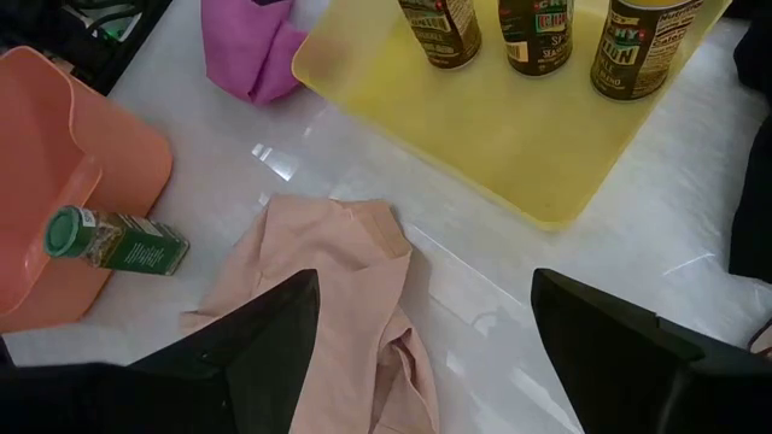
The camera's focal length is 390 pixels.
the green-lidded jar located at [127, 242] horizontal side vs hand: Left
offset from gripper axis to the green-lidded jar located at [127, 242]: 0.251 m to the left, 0.088 m down
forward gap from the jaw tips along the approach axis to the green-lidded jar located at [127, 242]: 0.223 m
